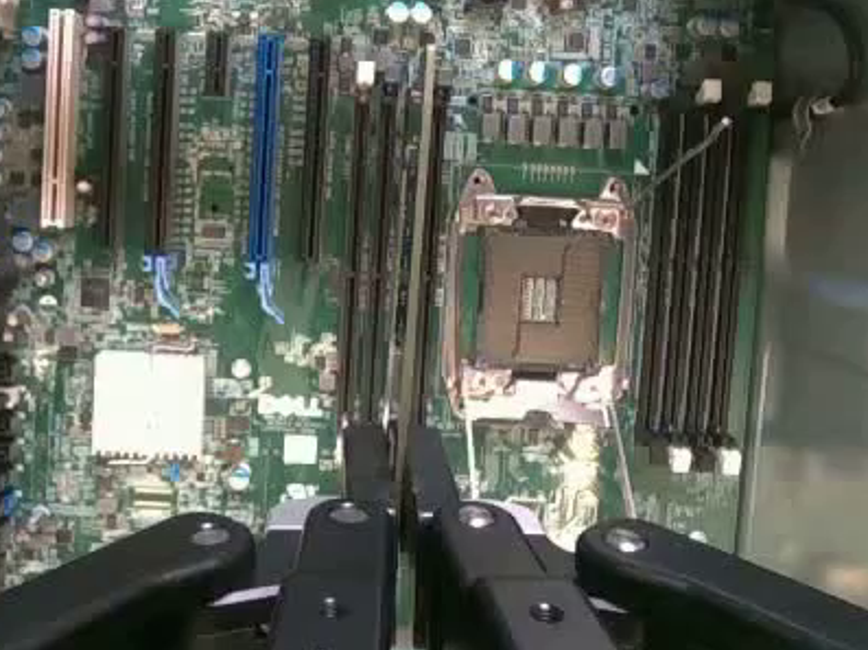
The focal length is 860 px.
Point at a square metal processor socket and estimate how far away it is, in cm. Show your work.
Position in the image: (541, 309)
Endpoints: (538, 367), (546, 234)
Span in the image = √((546 - 538)² + (367 - 234)²) = 133 px
Actual span ≈ 5.5 cm
Depth = focal length × actual span / span in the image = 860 × 5.5 / 133 = 35.6 cm
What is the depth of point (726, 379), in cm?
35.3
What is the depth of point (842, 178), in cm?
30.9
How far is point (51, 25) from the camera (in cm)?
33.1
